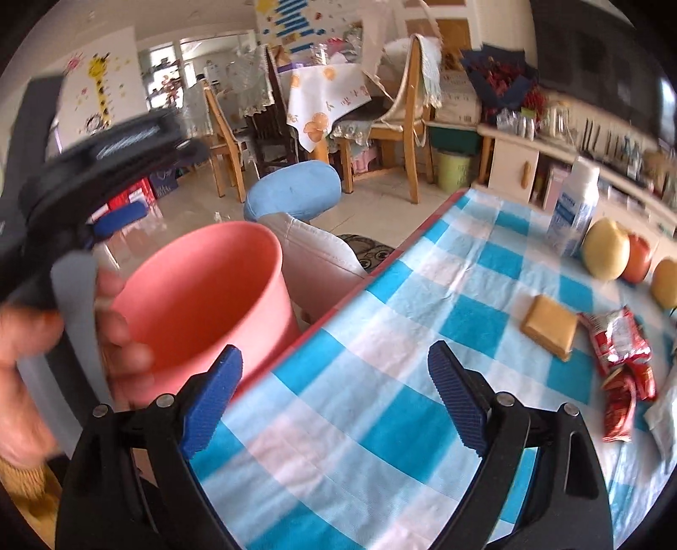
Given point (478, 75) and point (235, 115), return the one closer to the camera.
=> That's point (478, 75).
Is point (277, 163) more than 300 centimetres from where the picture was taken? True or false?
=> False
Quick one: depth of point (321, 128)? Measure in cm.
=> About 109.3 centimetres from the camera.
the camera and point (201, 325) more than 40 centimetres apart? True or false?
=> False
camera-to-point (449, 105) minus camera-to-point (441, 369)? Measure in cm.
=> Estimated 102.8 centimetres.
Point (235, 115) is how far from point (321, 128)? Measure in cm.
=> Close to 71.0 centimetres.
